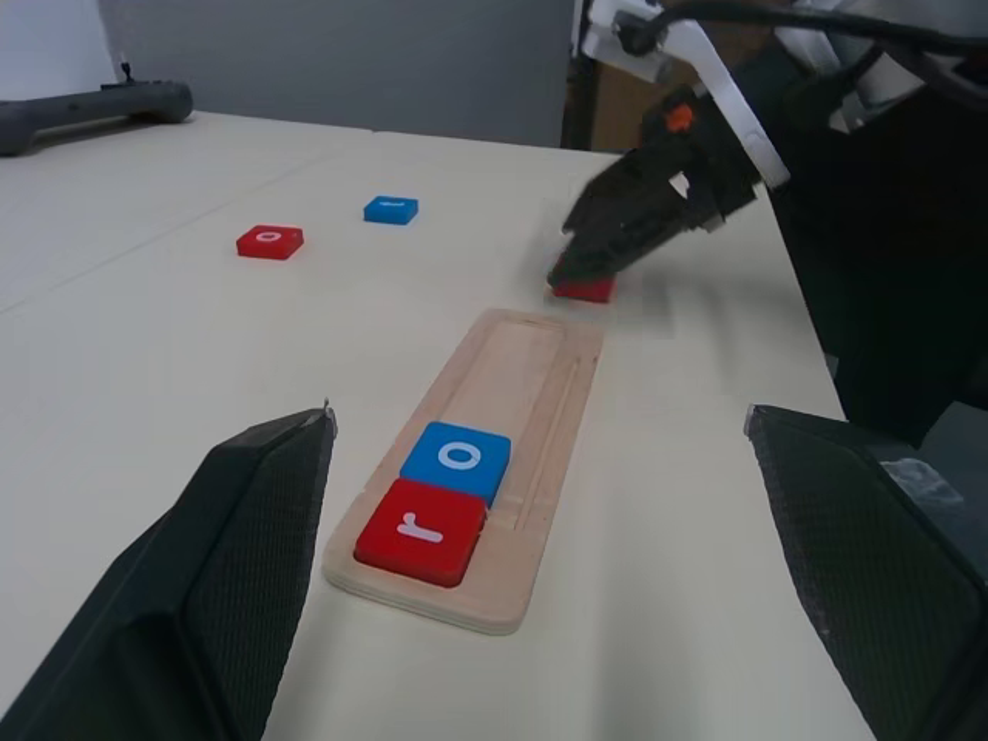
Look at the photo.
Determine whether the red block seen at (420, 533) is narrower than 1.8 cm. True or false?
false
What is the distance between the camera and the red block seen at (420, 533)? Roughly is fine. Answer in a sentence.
In camera coordinates, the red block seen at (420, 533) has a depth of 18 cm.
